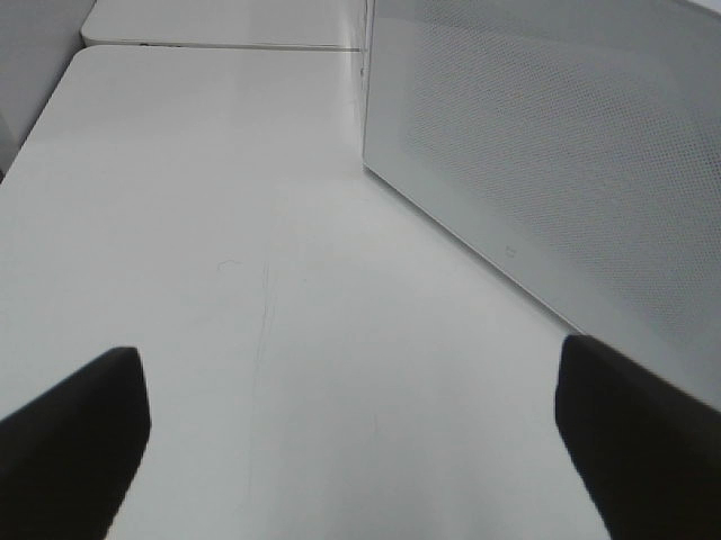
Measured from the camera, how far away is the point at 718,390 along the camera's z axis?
340 millimetres

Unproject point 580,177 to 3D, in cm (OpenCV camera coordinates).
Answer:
(13.9, -4.3, 34.9)

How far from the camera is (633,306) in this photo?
14.28 inches

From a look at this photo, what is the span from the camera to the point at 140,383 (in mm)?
118

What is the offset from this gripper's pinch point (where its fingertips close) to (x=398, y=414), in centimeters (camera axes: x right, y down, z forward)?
(2.7, 8.3, 25.7)

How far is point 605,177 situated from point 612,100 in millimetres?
47

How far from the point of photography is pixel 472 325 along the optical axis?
0.427 meters

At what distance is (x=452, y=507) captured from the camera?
0.340 metres

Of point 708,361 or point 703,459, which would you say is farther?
point 708,361

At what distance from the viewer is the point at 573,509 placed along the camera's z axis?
0.341 meters

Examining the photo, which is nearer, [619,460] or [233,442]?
[619,460]

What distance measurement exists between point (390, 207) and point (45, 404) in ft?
1.410

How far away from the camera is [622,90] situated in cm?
30.1

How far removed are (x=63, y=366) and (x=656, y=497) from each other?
401mm

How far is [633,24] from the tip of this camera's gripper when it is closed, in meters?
0.255

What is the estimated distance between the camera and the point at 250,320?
0.425m

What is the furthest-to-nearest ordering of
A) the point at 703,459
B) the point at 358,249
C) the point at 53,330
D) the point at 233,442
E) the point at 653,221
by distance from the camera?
the point at 358,249 > the point at 53,330 > the point at 233,442 > the point at 653,221 > the point at 703,459

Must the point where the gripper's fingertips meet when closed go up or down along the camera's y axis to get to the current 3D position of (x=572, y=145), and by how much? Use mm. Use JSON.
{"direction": "up", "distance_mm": 93}

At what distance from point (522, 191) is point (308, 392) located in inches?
8.10

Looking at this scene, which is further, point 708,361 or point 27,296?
point 27,296

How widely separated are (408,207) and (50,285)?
0.304 m

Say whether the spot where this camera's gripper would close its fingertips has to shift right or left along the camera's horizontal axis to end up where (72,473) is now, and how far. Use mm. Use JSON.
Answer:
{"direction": "left", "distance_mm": 46}

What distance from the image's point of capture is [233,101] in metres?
0.613

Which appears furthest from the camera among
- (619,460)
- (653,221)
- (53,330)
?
(53,330)

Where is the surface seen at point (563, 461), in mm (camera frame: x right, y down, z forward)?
(132, 139, 361)

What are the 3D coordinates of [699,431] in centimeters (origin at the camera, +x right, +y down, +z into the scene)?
(4.9, 2.7, 8.1)

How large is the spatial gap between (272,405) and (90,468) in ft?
0.959
